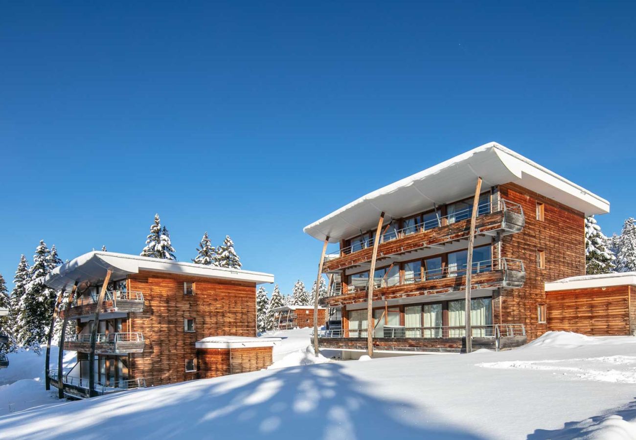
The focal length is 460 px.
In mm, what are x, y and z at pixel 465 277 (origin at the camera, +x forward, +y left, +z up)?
(22750, -7350, -2879)

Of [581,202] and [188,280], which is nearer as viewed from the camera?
[581,202]

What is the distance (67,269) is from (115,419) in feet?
89.3

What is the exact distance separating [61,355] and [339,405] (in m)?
32.5

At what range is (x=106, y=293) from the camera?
31031 millimetres

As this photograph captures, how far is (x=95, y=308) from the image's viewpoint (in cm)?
3222

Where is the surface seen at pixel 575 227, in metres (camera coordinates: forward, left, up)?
(28.52, -16.01, -0.44)

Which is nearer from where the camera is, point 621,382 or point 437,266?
point 621,382

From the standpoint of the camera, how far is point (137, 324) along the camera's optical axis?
29891mm

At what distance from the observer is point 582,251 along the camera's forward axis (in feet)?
94.8

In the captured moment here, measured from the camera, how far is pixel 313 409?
7102 millimetres

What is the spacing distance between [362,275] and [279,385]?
88.2ft

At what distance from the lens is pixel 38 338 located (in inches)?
2018

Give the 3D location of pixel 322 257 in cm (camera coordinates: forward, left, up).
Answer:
(3378, -31, -280)

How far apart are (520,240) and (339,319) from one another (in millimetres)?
20199

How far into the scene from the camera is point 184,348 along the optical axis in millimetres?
32062

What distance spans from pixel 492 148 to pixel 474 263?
735cm

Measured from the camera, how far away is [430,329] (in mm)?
27641

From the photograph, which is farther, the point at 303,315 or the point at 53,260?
the point at 303,315

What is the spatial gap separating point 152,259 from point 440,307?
18.5 meters

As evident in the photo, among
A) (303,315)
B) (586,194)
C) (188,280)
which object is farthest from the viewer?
(303,315)

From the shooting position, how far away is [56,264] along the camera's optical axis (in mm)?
51625

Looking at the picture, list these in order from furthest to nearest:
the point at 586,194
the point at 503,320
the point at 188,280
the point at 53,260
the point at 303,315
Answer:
1. the point at 303,315
2. the point at 53,260
3. the point at 188,280
4. the point at 586,194
5. the point at 503,320
